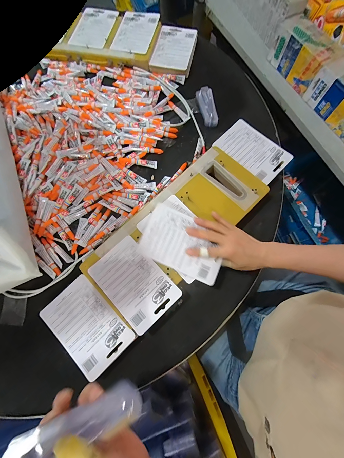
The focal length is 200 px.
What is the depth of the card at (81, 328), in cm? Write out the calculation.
Edge pixels: (58, 295), (114, 360)
Physical span ≈ 16.8 cm
Span in pixels = √((114 - 58)² + (360 - 295)²) = 86 px
Depth = focal length × physical span / span in pixels = 200 × 16.8 / 86 = 39.1 cm
